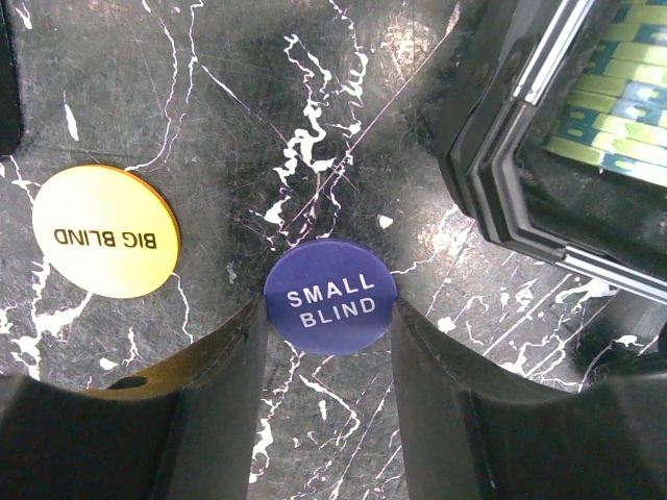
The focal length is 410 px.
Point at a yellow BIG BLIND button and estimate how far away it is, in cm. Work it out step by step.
Location: (105, 228)
Opposite edges: (37, 196), (175, 265)
Apparent size = sqrt((175 - 37)^2 + (265 - 196)^2) = 154 px
Actual size: about 4.8 cm
Distance from the camera = focal length * actual size / apparent size = 410 * 4.8 / 154 = 12.8 cm
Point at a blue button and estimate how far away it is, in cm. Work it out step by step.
Location: (329, 291)
Opposite edges: (265, 296), (396, 296)
Apparent size = 396 - 265 = 131 px
Actual size: about 4.7 cm
Distance from the camera = focal length * actual size / apparent size = 410 * 4.7 / 131 = 14.7 cm
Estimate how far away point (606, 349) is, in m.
0.160
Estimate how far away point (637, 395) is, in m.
0.033
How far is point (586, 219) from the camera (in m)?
0.092
